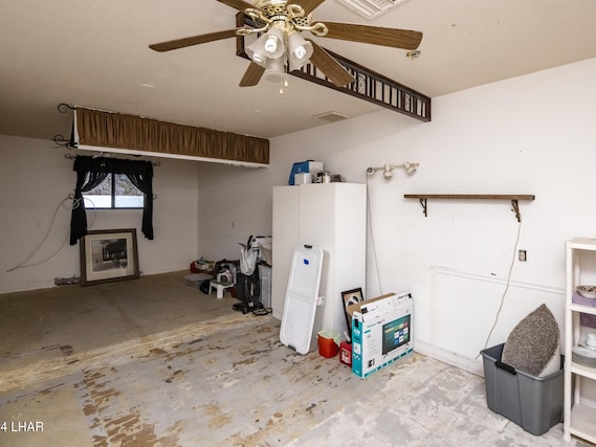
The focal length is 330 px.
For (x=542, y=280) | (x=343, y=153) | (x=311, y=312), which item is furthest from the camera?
(x=343, y=153)

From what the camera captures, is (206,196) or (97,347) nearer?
(97,347)

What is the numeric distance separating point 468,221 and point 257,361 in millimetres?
2428

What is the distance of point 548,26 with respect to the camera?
1935 mm

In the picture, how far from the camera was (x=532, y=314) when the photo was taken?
2483mm

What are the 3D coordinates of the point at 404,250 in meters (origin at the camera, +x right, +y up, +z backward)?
(1.15, -0.29, -3.57)

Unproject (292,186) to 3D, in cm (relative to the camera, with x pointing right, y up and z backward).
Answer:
(-6, 45, -411)

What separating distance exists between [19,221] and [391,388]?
6.34 metres

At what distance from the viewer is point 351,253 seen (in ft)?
12.2

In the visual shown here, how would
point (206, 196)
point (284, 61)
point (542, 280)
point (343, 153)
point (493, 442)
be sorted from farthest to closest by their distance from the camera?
point (206, 196) → point (343, 153) → point (542, 280) → point (493, 442) → point (284, 61)

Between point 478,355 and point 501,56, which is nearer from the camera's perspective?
point 501,56

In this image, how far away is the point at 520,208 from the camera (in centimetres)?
274

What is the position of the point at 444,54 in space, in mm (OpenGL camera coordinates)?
(1036, 1191, -2332)

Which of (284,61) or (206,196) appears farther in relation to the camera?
(206,196)

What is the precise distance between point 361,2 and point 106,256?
647 centimetres

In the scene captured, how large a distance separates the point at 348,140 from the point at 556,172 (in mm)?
2186

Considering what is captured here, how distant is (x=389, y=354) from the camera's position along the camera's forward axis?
10.5 ft

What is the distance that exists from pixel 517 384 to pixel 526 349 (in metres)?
0.27

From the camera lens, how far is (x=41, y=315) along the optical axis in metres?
4.57

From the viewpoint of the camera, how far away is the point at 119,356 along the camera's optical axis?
3384 millimetres

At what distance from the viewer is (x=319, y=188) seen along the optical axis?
12.2 ft

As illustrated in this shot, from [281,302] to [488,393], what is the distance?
8.37 ft

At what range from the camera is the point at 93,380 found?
9.65 feet
